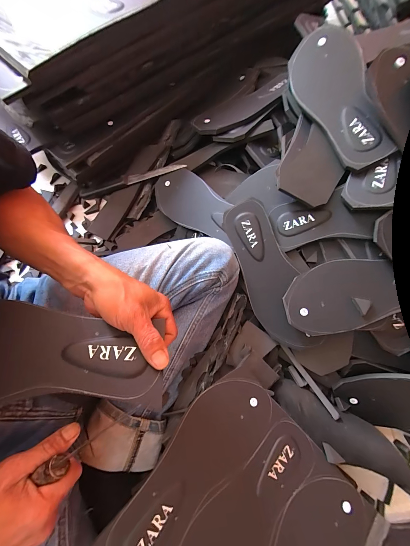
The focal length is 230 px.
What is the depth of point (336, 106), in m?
0.346
